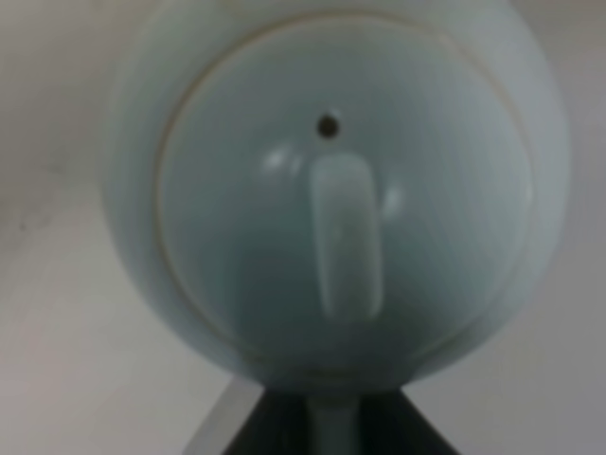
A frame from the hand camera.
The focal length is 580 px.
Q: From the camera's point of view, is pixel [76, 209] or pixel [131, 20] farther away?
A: pixel [76, 209]
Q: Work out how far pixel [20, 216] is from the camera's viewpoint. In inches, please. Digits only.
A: 8
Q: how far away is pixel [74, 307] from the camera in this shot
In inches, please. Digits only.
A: 10
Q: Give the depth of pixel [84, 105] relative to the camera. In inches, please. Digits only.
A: 7
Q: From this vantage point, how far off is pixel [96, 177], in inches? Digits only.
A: 8
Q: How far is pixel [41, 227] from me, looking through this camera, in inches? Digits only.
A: 8
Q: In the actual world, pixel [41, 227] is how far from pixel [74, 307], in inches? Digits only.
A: 2
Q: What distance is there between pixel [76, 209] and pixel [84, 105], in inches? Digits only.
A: 2
